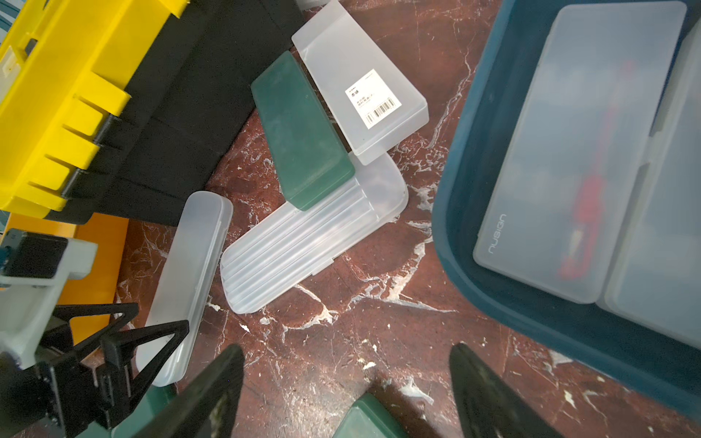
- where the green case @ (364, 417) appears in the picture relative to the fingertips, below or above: below
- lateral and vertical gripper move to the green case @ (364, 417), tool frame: right 0.014 m, down 0.115 m
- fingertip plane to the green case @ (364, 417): 0.036 m
